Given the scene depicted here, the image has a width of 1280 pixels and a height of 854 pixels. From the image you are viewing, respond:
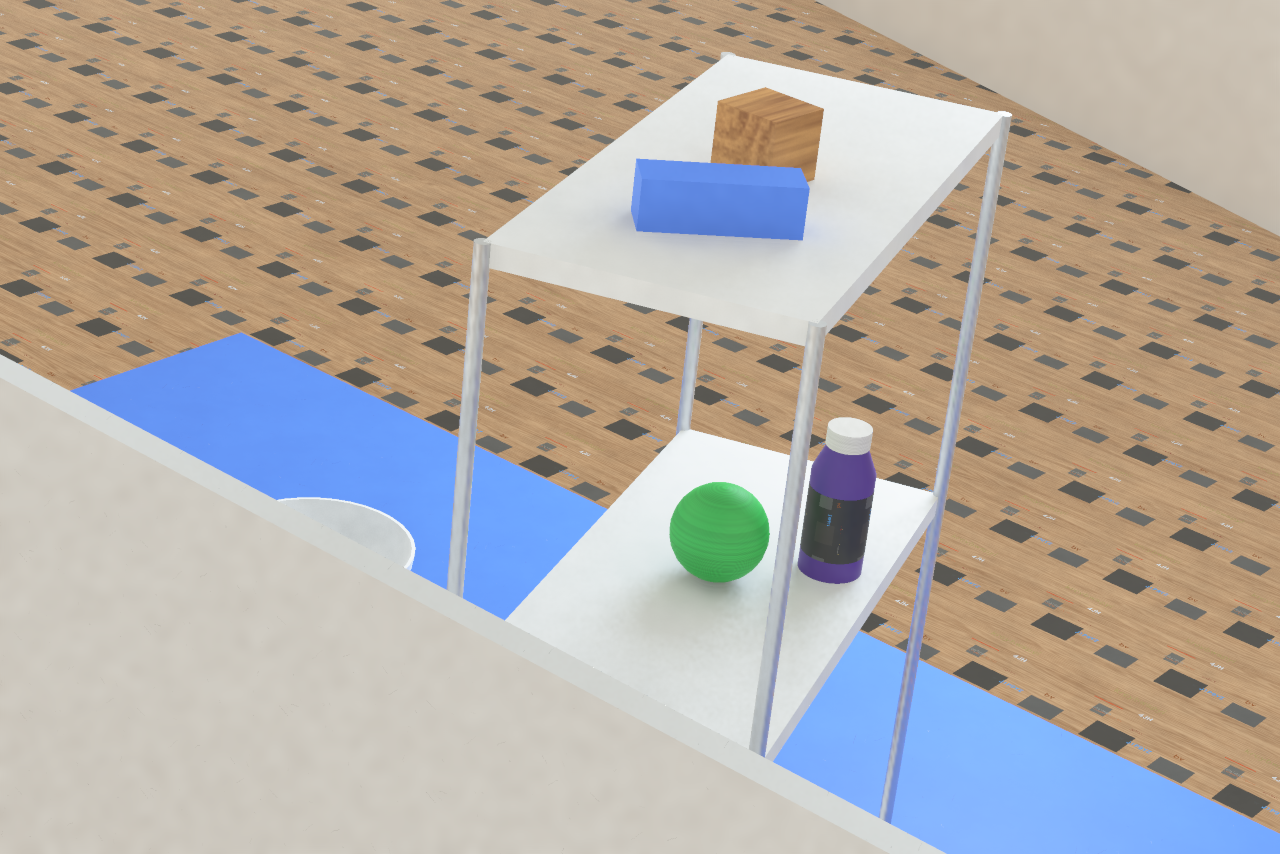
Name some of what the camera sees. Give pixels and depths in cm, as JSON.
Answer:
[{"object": "ball", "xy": [719, 532], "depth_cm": 171.1}, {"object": "bottle", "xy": [839, 504], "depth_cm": 173.9}]

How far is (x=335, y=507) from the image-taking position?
91.69 inches

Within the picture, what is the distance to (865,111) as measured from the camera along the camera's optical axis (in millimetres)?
1750

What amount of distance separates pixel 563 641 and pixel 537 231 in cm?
29.6

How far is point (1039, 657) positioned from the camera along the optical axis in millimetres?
4056

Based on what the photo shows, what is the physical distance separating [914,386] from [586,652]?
3.318 metres

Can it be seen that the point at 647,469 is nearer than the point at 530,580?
Yes

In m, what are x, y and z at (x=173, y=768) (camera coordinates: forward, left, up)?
(1.551, 0.275, -0.202)

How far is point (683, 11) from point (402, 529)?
4781 millimetres

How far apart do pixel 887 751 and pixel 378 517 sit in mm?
499

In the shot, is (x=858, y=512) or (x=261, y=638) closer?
(x=261, y=638)

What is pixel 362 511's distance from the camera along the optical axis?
232.4 centimetres

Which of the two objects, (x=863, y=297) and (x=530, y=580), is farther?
(x=863, y=297)

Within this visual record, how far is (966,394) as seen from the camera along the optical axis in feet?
16.107

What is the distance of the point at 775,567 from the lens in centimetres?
148.5

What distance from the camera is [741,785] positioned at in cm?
125.3

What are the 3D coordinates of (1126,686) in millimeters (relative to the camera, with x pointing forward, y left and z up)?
(4003, -741, -395)

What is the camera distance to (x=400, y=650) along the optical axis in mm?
1387
